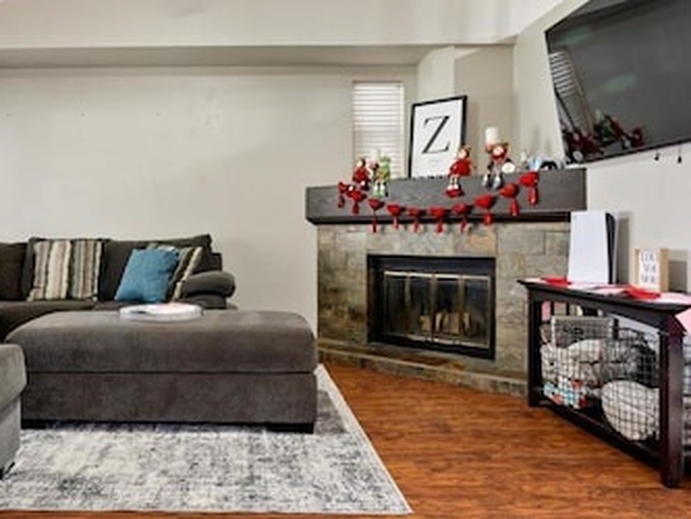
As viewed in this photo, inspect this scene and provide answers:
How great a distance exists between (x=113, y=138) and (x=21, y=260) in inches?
48.9

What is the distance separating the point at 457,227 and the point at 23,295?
9.81 feet

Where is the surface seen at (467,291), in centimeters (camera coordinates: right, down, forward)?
(75, 20, 432)

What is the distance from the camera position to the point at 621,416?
299 centimetres

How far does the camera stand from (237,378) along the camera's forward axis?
9.28ft

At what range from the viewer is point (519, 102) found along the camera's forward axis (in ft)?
15.6

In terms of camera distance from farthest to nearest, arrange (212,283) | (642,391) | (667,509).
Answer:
(212,283) → (642,391) → (667,509)

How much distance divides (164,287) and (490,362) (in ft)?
6.89

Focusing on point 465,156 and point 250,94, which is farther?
point 250,94

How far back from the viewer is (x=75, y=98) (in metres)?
4.74

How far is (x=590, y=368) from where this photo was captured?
329 centimetres

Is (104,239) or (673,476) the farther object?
(104,239)

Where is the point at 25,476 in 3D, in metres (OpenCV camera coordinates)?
(-1.19, 0.82, 2.22)

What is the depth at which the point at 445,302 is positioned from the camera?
4.41m

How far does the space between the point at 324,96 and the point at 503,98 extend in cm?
132

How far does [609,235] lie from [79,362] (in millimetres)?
2679

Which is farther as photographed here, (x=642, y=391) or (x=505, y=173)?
(x=505, y=173)

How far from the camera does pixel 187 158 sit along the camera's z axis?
16.1 ft

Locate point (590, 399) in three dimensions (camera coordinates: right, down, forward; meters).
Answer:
(1.11, 0.65, 3.30)

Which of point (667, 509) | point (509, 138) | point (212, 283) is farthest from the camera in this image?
point (509, 138)

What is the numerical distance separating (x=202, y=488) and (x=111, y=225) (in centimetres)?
314

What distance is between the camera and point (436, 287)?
442 cm

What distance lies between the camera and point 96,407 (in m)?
2.73
